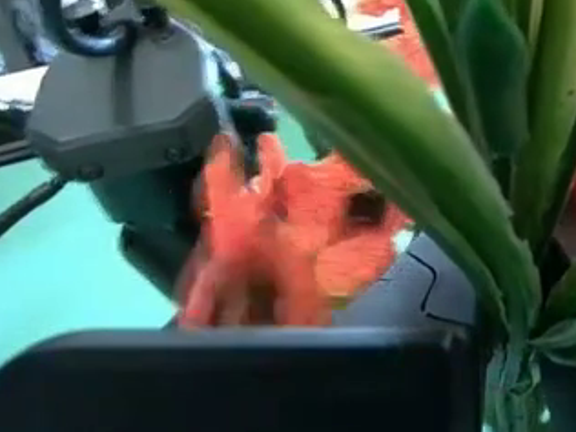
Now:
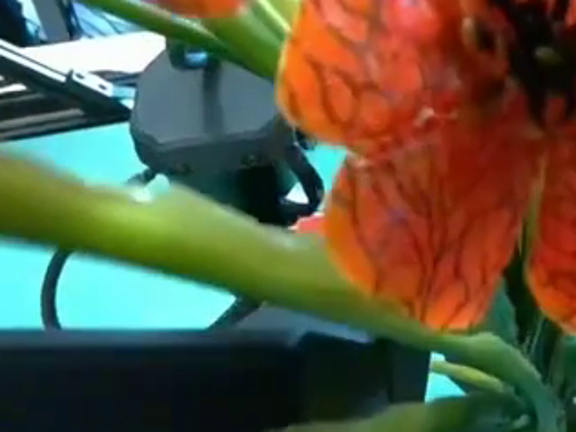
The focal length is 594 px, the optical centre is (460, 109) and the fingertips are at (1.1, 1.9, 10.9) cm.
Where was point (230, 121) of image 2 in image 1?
[143, 111]
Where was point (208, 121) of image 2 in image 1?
[119, 113]
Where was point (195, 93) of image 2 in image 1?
[105, 83]
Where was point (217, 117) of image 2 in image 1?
[129, 108]
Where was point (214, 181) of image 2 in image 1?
[136, 183]
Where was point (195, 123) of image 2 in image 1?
[104, 116]
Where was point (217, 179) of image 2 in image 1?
[139, 180]
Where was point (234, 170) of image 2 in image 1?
[155, 168]
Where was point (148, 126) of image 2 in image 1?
[47, 125]
